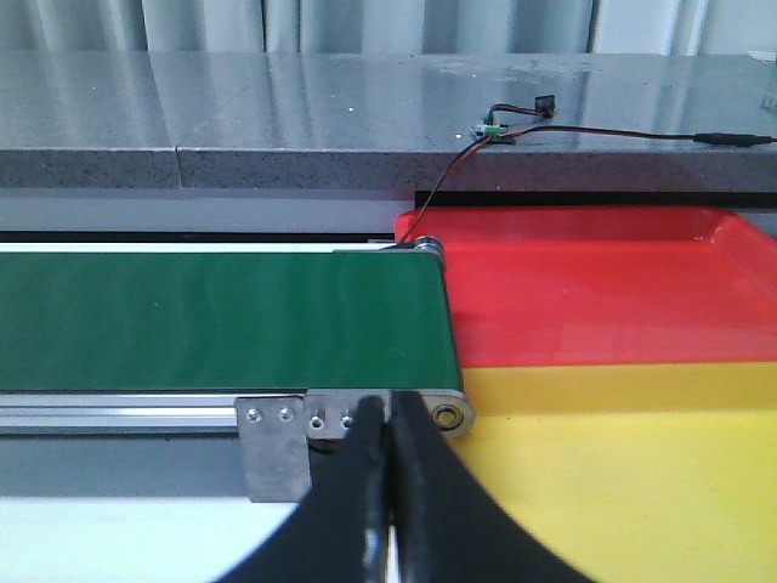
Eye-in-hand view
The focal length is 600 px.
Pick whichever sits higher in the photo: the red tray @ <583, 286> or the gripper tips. the red tray @ <583, 286>
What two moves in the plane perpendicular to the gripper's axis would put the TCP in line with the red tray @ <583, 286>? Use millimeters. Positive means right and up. [163, -115]
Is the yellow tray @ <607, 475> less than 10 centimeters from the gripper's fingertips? no
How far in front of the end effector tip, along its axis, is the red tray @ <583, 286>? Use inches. 14.9
